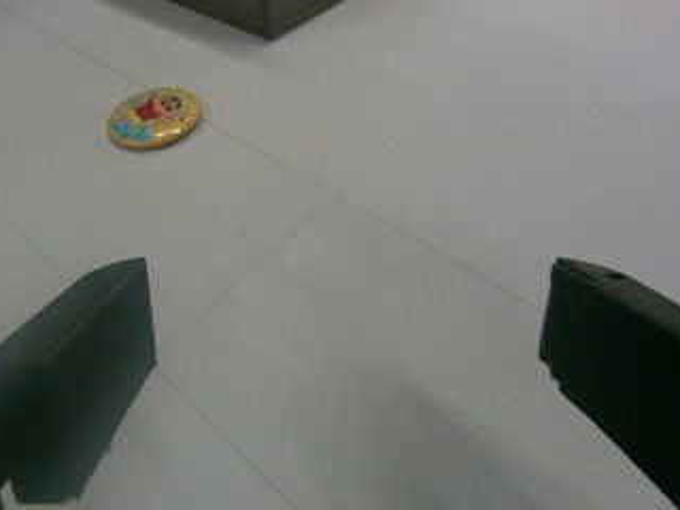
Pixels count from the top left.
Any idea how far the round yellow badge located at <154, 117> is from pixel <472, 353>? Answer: 16.6 centimetres
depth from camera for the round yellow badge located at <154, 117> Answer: 20.3 centimetres
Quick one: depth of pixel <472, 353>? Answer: 14.4 centimetres
